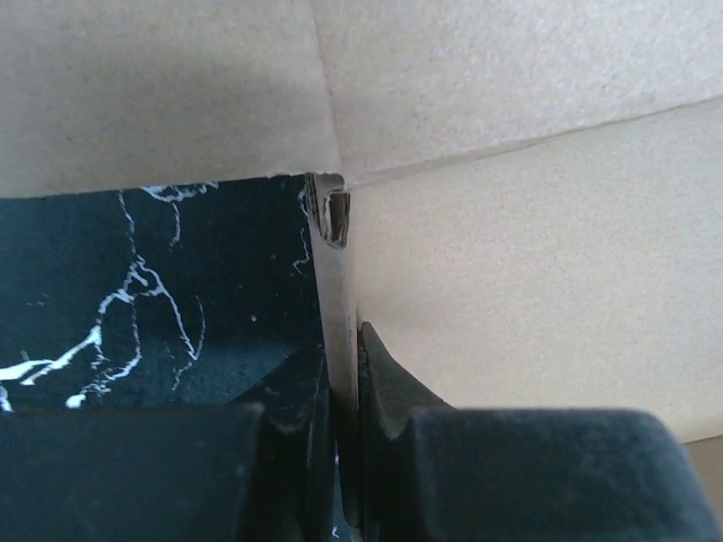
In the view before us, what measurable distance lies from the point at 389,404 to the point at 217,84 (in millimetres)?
81

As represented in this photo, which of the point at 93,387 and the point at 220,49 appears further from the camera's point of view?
the point at 93,387

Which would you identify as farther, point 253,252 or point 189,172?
point 253,252

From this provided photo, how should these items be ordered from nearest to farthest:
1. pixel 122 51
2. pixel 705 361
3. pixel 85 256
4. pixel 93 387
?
pixel 122 51 → pixel 85 256 → pixel 93 387 → pixel 705 361

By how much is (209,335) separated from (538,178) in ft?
0.391

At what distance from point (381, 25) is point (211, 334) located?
4.26 inches

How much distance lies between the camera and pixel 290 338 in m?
0.157

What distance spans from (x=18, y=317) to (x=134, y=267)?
0.138ft

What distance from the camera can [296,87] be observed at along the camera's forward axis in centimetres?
10.6

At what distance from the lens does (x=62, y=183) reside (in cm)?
11.3

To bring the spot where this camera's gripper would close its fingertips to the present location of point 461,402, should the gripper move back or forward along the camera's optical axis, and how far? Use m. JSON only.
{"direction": "forward", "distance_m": 0.030}

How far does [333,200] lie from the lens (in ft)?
0.418

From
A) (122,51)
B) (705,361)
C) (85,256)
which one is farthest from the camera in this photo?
(705,361)

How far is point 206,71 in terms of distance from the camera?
0.101m

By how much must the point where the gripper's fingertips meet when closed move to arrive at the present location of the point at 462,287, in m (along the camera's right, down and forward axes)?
(0.039, -0.014, 0.003)

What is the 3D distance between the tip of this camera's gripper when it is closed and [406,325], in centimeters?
2.2

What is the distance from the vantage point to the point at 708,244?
15.7cm

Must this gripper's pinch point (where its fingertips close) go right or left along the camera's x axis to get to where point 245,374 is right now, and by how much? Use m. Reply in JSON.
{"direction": "left", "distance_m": 0.038}

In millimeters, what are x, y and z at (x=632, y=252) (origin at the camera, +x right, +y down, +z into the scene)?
(98, -8, 154)

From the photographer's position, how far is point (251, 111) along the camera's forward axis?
10.7cm

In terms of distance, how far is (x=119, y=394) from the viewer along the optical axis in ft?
0.520

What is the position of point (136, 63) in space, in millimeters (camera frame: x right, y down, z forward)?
(-49, -48, 99)

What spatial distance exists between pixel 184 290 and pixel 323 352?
5.9 centimetres

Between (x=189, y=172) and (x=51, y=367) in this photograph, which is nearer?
(x=189, y=172)

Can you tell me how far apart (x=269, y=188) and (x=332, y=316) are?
4.2cm

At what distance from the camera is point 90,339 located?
146 millimetres

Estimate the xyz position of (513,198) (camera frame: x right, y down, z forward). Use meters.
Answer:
(0.050, -0.024, 0.139)
